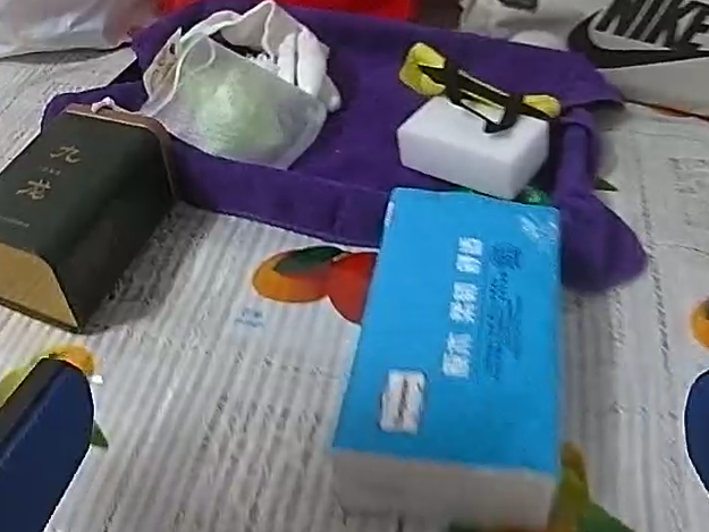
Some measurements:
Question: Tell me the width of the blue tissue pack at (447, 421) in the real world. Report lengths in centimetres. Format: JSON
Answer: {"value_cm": 8.5}

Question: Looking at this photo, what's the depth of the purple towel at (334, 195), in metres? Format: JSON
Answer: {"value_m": 0.397}

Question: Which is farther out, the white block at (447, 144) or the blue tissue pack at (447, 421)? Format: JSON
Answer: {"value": "white block"}

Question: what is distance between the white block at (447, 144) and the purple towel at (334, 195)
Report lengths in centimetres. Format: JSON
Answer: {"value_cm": 7.7}

